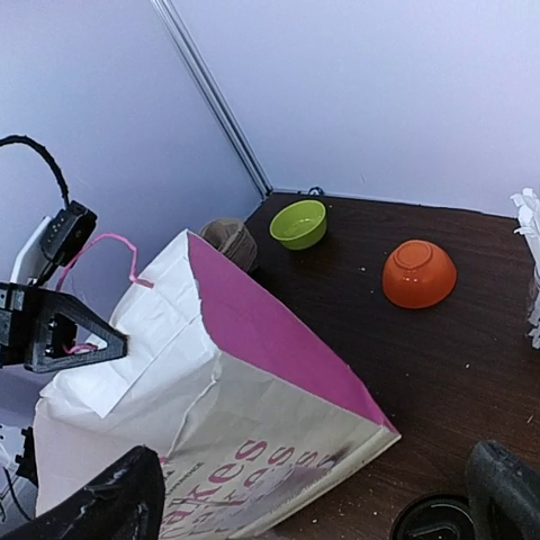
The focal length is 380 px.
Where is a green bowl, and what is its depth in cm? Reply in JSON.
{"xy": [289, 231], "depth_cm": 75.6}
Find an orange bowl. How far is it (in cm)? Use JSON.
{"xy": [420, 272], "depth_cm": 52.3}
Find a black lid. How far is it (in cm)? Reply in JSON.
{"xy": [440, 516], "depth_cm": 25.3}
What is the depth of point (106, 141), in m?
0.649
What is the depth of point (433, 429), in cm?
40.9
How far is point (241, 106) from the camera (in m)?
0.806
